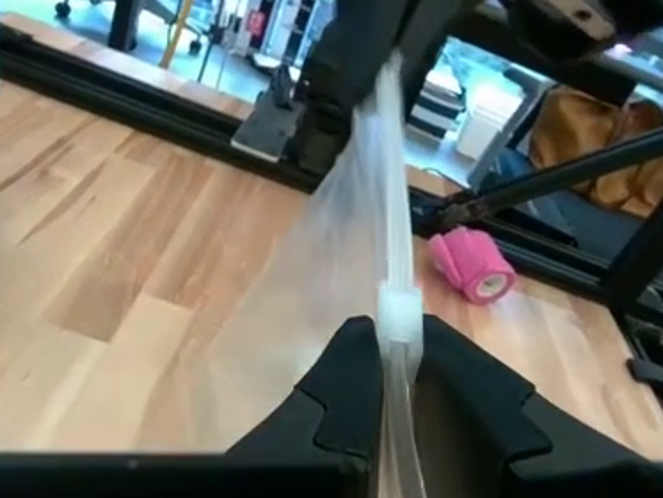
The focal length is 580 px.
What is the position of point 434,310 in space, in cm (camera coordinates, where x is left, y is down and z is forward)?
(-9.1, 5.4, 50.9)

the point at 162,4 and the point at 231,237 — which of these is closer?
the point at 231,237

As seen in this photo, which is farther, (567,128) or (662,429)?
(567,128)

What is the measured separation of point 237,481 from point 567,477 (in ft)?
0.085

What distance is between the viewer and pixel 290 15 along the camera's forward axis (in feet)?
10.496

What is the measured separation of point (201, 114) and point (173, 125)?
4.6 cm

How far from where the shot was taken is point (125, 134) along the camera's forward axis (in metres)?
0.557

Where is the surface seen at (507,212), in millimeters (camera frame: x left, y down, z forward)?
(-209, -43, 684)

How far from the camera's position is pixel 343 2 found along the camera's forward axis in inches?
6.93

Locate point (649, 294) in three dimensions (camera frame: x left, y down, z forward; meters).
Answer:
(-0.361, 0.052, 0.653)

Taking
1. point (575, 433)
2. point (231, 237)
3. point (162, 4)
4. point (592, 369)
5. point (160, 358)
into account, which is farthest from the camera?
point (162, 4)

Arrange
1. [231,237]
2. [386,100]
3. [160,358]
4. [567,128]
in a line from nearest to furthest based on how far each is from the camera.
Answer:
[386,100] < [160,358] < [231,237] < [567,128]

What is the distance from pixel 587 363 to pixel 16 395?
464 mm

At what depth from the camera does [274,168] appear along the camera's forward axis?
0.583 m

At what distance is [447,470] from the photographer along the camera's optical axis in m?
0.076

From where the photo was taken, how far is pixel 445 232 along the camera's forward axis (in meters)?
0.611

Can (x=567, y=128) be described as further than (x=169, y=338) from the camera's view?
Yes

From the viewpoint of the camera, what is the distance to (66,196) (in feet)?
1.460

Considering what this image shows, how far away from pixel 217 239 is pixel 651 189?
1456 mm

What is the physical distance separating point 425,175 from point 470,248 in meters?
0.201

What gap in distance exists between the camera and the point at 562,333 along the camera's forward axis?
56.0 centimetres

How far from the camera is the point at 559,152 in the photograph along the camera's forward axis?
5.342 ft

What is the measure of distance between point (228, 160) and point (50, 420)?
0.343 meters
